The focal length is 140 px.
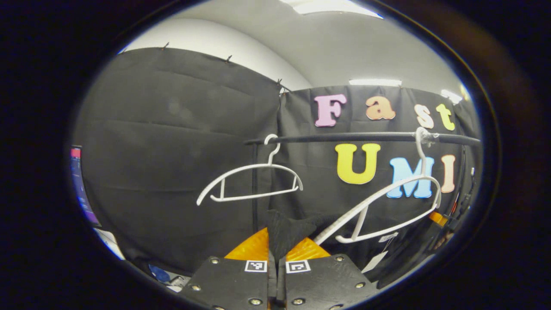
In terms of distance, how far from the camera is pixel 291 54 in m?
1.840

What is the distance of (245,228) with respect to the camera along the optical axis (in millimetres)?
908

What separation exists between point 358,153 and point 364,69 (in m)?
2.298

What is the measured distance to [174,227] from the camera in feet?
1.811

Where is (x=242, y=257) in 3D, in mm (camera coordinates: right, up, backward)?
(-22, -78, -68)

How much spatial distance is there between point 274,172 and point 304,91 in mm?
897

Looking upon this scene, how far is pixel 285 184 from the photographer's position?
1.060 metres

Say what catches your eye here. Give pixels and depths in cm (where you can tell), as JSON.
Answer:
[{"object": "tilted white hanger", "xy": [388, 206]}, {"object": "black garment", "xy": [286, 232], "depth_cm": 9.7}]

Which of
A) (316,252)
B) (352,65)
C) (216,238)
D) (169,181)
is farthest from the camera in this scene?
(352,65)

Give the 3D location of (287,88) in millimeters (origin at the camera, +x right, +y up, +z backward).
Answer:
(136, 837, -1325)

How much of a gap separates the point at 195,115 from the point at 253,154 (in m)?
0.545

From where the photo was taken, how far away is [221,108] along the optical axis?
81.8 cm

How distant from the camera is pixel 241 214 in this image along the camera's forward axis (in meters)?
0.899

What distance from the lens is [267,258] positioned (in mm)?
70

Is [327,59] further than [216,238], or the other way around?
[327,59]

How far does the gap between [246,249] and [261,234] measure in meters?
0.026

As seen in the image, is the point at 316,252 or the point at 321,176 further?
the point at 321,176

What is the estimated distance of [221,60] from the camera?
2.538 feet
